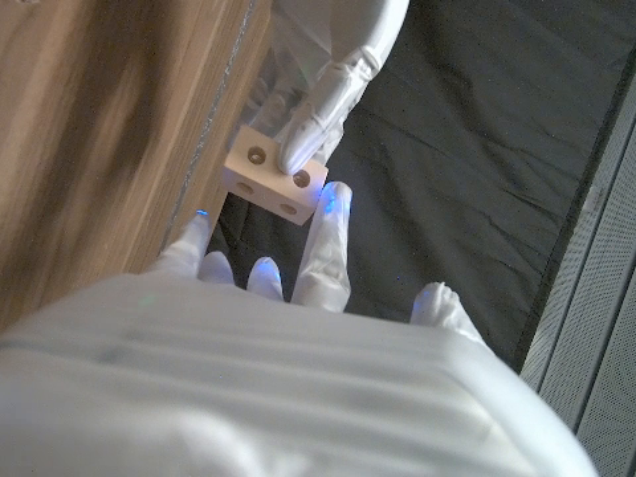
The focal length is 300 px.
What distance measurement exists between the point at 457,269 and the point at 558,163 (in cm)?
34.9

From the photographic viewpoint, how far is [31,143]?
0.529ft

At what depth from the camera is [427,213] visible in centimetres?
74.7

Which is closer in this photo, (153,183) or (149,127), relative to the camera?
(149,127)

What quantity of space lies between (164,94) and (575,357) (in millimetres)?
1695

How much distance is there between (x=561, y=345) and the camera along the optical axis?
1318 mm

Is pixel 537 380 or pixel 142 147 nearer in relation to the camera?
pixel 142 147

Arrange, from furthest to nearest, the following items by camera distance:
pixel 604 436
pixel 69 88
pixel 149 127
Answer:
pixel 604 436 → pixel 149 127 → pixel 69 88

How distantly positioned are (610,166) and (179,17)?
5.703ft

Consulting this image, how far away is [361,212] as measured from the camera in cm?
72.3

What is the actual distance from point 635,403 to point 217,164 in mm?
1619

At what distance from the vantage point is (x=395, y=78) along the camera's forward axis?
73.7 centimetres

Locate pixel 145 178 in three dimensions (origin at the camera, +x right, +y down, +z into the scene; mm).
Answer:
(-182, -58, 297)

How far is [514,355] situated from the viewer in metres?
0.775

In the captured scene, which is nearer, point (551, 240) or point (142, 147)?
point (142, 147)

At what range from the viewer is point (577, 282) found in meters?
1.336

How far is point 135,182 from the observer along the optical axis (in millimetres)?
281

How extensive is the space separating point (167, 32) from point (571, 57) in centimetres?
95.5

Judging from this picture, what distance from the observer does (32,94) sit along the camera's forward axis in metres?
0.153

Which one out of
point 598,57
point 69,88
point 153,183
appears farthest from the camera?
point 598,57

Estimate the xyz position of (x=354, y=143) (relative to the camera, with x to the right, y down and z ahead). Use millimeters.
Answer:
(83, -207, 722)

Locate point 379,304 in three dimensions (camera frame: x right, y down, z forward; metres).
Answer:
(0.145, 0.147, 0.729)

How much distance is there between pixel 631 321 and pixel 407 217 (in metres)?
1.200
